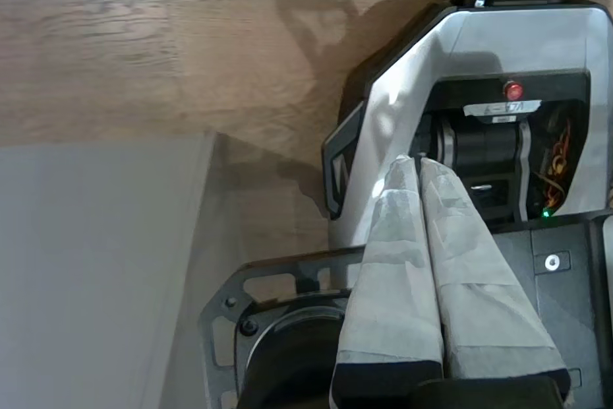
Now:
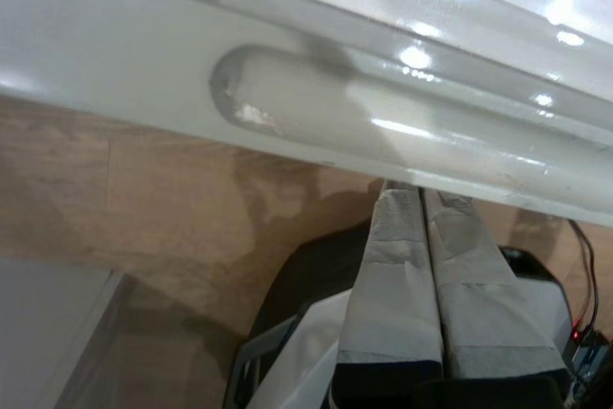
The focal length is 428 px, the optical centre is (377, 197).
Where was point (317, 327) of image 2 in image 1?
[383, 106]
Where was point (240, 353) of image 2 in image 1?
[326, 149]
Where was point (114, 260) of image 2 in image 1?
[204, 122]
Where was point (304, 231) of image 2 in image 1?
[354, 54]
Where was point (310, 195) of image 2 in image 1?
[350, 15]
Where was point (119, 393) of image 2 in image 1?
[245, 243]
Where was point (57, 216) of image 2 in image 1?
[148, 91]
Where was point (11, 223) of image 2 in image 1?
[117, 105]
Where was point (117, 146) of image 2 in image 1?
[173, 8]
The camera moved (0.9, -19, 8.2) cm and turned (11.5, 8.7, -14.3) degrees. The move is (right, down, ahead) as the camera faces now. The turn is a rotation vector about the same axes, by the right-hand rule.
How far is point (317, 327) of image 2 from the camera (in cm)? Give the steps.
Match in image 1: (383, 106)
Lens distortion: small
With the camera's turn undone = (383, 106) rotated by (-11.5, -8.7, 14.3) degrees = (330, 188)
Parallax in y = 188 − 327 = -139 px
Pixels from centre = 188 − 197 = -9 px
Depth = (focal length × move down − pixels from centre × move ahead) / parallax = (428 × (-19) − (-9) × 8.2) / (-139) = (-8132 − (-73.8)) / (-139) = -8058.2 / (-139) = 58.0 cm
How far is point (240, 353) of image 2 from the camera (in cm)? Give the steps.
Match in image 1: (326, 149)
Lens distortion: small
With the camera's turn undone = (326, 149) rotated by (-11.5, -8.7, 14.3) degrees = (262, 215)
Parallax in y = 215 − 353 = -138 px
Pixels from centre = 215 − 197 = 18 px
Depth = (focal length × move down − pixels from centre × move ahead) / parallax = (428 × (-19) − 18 × 8.2) / (-138) = (-8132 − 147.6) / (-138) = -8279.6 / (-138) = 60.0 cm
